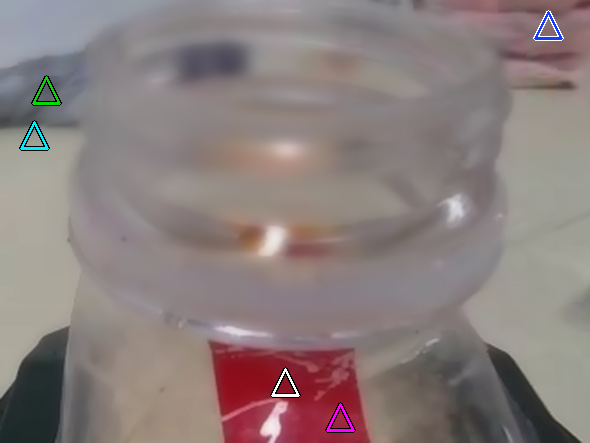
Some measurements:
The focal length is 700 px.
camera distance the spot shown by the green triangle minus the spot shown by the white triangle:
39.5 centimeters
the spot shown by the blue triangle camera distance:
59.4 centimeters
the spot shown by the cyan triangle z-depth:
45.5 centimeters
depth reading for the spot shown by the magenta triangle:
6.3 centimeters
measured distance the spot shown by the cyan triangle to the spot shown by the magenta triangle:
43.7 centimeters
